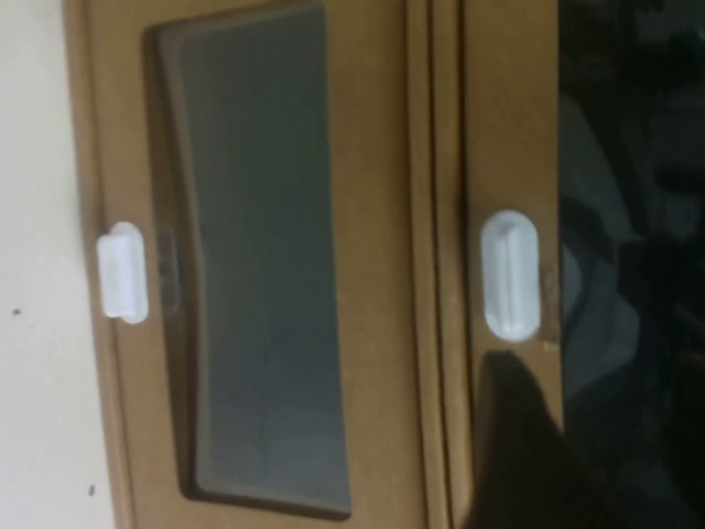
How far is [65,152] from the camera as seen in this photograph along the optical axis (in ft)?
0.889

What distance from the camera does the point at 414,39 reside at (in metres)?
0.206

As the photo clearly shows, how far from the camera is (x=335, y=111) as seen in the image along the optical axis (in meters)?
0.224

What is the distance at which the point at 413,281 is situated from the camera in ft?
0.711

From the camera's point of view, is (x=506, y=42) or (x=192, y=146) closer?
(x=506, y=42)

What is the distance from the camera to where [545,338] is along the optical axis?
20.4 cm

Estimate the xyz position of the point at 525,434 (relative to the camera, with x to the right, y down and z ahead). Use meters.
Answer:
(0.023, 0.020, 0.083)

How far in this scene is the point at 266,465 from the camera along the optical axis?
0.849ft

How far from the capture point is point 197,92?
0.833ft

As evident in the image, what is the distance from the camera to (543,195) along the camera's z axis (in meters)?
0.198

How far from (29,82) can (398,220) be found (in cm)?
15.4

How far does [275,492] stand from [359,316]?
0.082 m

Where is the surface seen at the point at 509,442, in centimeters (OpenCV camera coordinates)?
(2.0, 2.1, 8.1)

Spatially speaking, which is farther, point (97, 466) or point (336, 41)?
point (97, 466)

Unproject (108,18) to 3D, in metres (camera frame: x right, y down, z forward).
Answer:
(-0.091, -0.098, 0.259)

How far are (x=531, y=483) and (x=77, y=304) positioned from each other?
0.243m

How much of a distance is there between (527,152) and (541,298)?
0.044m

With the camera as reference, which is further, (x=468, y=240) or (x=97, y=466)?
(x=97, y=466)

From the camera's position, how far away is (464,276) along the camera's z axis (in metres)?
0.209

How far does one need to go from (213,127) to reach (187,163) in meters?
0.018

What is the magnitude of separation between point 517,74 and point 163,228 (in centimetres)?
14.5
